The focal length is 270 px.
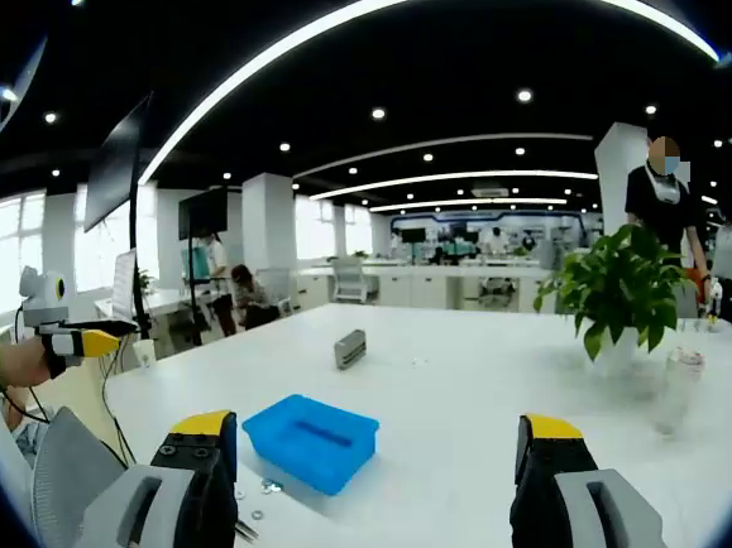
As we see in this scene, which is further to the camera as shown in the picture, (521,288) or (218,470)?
(521,288)

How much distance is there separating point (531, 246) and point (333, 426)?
18.465 feet

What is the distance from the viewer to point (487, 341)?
0.718 m

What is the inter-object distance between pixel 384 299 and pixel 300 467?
2.782 metres

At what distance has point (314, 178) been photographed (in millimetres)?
5075

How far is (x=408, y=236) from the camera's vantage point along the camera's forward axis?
16.700 feet

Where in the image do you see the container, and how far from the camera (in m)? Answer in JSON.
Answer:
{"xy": [311, 438], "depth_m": 0.347}

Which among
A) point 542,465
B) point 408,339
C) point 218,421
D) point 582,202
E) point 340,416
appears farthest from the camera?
point 582,202

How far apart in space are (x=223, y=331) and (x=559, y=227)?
5.913 metres

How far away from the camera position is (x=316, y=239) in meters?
5.601

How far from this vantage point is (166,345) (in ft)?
7.551

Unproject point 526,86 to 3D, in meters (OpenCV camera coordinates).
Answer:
(1.626, -1.990, 1.877)

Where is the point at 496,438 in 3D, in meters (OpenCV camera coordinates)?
(0.195, 0.246, 0.310)

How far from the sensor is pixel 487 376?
0.509 meters

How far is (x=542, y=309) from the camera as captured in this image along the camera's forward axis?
2.167 metres

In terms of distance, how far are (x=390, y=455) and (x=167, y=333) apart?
9.764ft

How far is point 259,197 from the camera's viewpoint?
3984 millimetres

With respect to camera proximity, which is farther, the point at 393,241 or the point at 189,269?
the point at 393,241
